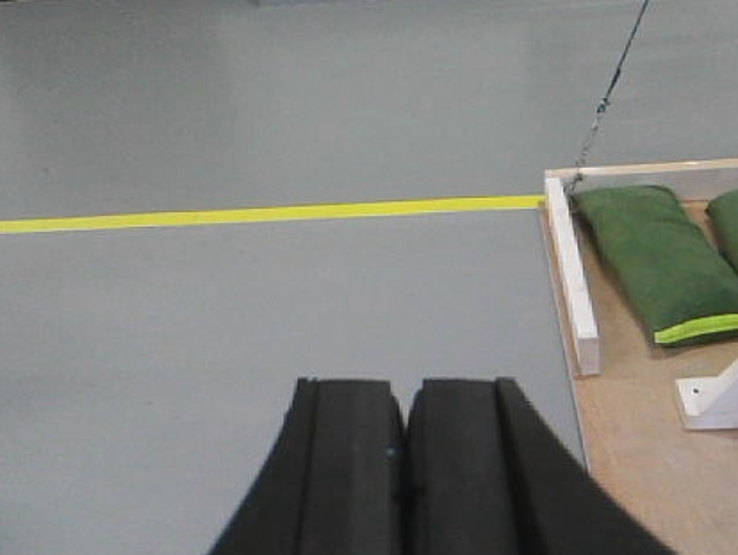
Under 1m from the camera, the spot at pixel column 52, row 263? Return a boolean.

False

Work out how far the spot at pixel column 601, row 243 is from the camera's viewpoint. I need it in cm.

160.7cm

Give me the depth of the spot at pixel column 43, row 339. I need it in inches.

65.8in

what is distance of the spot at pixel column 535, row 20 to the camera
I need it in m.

2.726m

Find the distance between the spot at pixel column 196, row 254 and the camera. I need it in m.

1.846m

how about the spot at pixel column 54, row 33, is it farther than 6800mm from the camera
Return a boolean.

False

